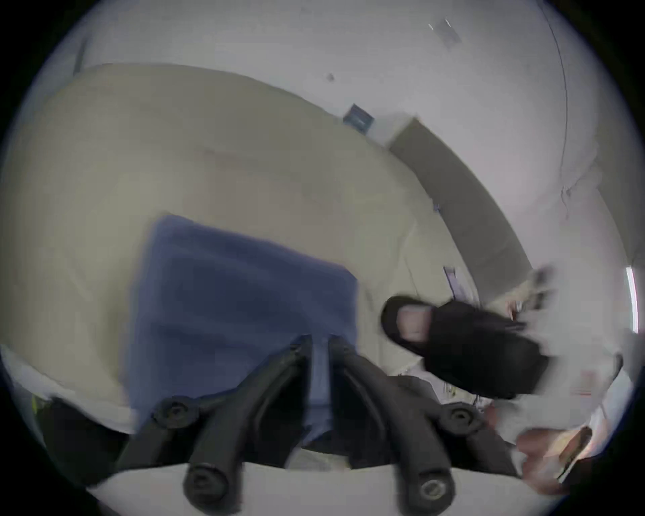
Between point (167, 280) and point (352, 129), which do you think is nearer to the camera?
point (167, 280)

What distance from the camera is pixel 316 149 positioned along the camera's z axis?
1.394 feet

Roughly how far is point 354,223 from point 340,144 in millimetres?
376

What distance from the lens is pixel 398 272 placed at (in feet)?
1.204

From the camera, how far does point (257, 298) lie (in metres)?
0.181

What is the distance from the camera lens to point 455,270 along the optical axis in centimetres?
59.8

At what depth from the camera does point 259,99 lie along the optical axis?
0.449 m

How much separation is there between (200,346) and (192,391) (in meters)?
0.040

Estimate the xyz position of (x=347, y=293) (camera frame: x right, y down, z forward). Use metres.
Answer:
(0.034, 0.047, 0.254)

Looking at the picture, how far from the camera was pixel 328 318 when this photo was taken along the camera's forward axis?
0.217 m

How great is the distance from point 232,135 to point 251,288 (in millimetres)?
278

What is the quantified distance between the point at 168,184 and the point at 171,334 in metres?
0.163

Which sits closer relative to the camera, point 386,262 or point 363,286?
point 363,286

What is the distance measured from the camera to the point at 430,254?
52.7 centimetres

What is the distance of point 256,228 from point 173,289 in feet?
0.376

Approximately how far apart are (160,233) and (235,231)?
0.081m

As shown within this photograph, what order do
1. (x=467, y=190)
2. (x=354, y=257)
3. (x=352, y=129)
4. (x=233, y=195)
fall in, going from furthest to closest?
(x=352, y=129)
(x=467, y=190)
(x=354, y=257)
(x=233, y=195)

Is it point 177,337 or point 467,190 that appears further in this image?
point 467,190

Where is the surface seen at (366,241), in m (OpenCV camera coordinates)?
(0.080, -0.032, 0.343)

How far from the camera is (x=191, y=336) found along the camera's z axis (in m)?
0.129

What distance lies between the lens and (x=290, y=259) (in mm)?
221

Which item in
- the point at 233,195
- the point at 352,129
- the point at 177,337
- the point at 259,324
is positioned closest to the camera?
the point at 177,337

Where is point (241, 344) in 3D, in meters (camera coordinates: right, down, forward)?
(-0.075, 0.078, 0.153)
